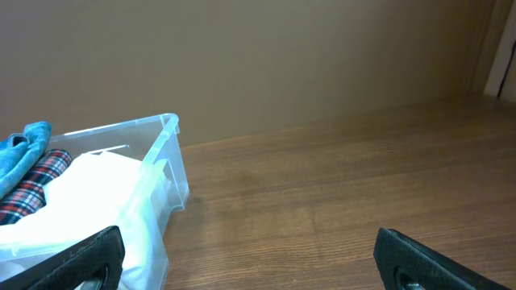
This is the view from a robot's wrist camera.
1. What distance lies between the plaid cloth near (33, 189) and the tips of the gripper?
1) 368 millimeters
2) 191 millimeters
1) 368 millimeters
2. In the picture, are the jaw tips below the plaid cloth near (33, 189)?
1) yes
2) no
1) yes
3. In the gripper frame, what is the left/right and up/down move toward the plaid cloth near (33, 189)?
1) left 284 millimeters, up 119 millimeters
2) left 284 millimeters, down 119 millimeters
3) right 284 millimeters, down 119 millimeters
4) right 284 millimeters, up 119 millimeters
2) left 284 millimeters, down 119 millimeters
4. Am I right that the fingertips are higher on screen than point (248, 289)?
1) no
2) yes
2) yes
